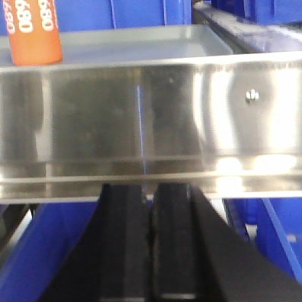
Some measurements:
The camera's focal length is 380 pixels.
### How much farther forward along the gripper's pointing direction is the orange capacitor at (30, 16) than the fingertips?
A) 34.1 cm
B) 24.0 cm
B) 24.0 cm

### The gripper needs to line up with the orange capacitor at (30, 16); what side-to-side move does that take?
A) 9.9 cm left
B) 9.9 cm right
A) 9.9 cm left

